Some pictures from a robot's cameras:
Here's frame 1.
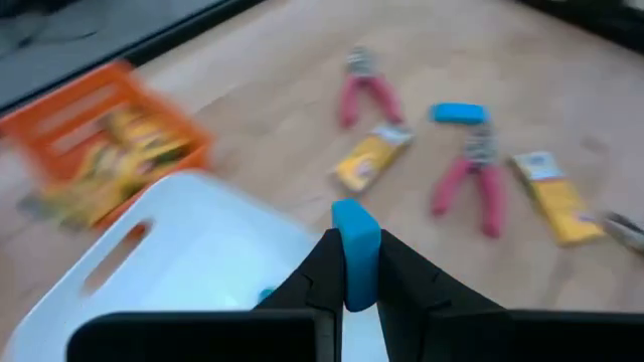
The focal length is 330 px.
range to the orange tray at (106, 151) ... 0.305 meters
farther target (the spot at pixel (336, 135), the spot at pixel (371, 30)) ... the spot at pixel (371, 30)
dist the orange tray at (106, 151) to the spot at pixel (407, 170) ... 0.292 meters
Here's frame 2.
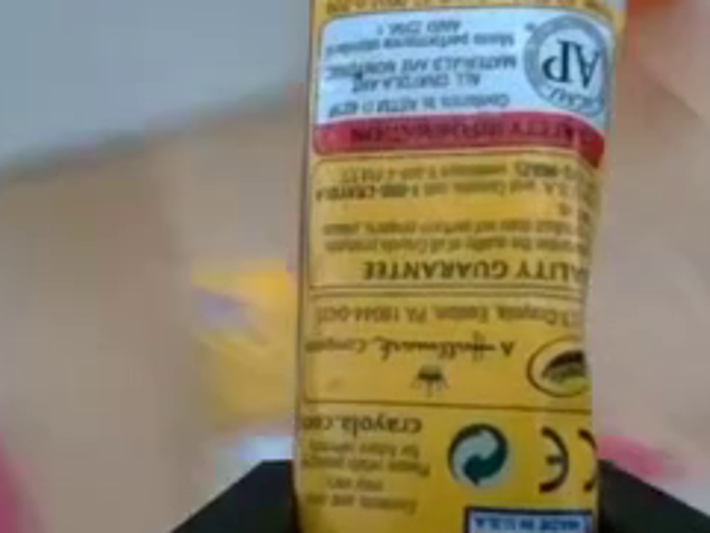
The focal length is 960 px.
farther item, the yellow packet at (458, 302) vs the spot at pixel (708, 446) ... the spot at pixel (708, 446)
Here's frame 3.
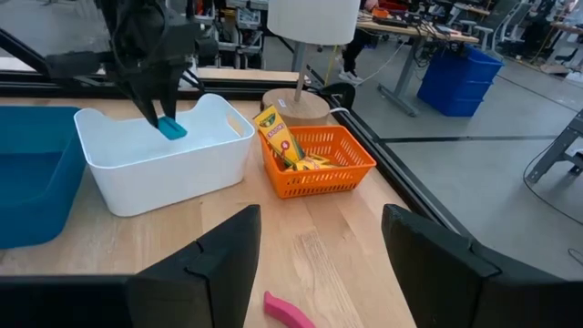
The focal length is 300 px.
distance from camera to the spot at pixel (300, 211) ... 0.405 meters
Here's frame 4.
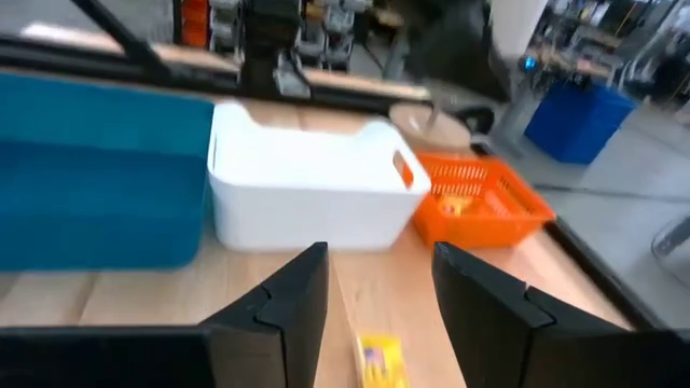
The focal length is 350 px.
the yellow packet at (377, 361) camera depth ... 0.240 meters
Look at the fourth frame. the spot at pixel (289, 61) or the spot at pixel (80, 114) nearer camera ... the spot at pixel (80, 114)
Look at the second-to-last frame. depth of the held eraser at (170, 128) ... 0.391 meters
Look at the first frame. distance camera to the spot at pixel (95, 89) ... 0.314 meters
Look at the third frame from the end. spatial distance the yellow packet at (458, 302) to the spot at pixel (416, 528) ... 0.022 meters
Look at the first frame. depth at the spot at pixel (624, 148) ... 0.357 meters
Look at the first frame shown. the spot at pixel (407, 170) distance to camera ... 0.332 meters
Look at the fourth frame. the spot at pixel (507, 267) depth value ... 0.380 meters
